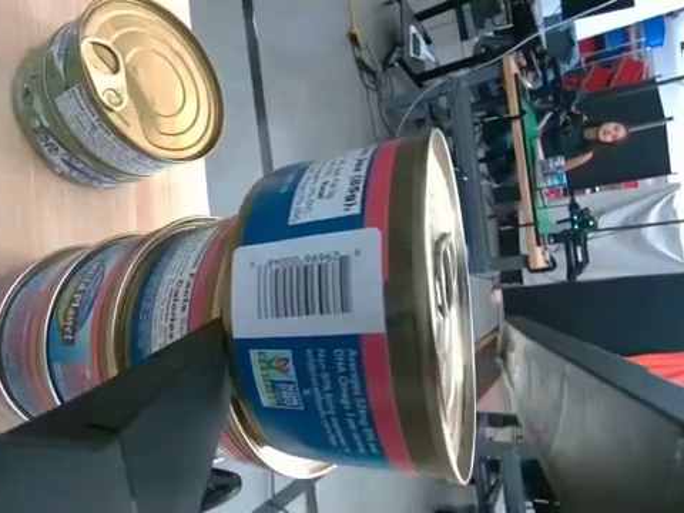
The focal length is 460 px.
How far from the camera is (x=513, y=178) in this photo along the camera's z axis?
2823 millimetres

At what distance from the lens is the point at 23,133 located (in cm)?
22.8

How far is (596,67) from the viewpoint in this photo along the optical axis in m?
5.00

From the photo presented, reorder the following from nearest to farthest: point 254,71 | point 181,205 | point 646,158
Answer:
point 181,205, point 254,71, point 646,158

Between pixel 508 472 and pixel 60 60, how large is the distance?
325.2cm

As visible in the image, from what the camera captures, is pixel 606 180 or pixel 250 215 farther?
pixel 606 180

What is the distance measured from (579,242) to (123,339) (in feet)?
10.86

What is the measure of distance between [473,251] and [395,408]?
276.4 cm

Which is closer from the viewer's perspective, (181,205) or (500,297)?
(181,205)

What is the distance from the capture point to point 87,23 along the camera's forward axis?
0.20 meters

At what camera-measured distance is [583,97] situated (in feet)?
9.98

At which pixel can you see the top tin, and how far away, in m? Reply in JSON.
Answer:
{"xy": [355, 308], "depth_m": 0.084}

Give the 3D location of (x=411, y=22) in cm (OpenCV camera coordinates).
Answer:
(49.7, -169.7, 333.9)

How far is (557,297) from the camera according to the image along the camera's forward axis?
14.543 feet

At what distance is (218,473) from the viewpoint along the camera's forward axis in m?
0.45

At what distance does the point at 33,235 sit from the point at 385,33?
345.8 cm

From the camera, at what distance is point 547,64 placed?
9.619 feet

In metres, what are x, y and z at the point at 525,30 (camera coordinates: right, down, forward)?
(1.108, -1.372, 2.813)
